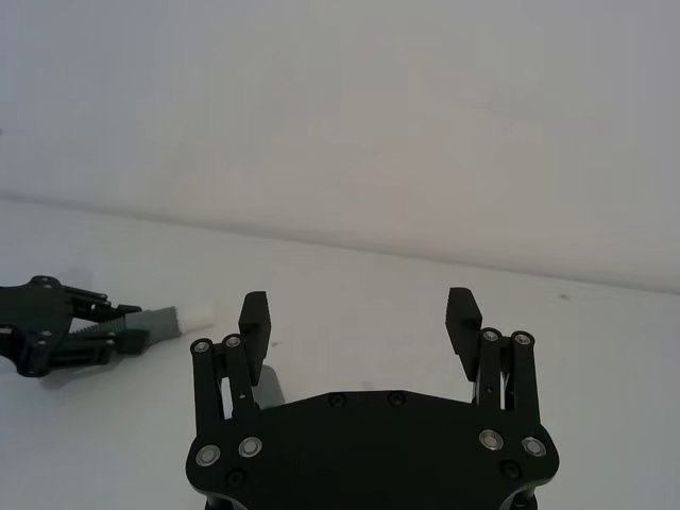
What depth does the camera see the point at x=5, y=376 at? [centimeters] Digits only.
29.1

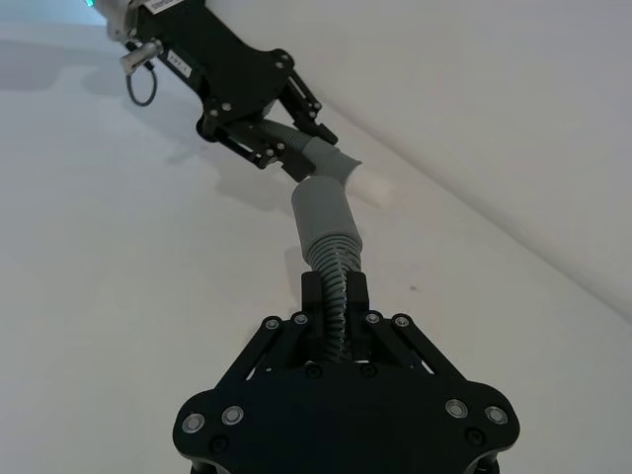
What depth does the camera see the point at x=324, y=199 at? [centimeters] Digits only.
18.3

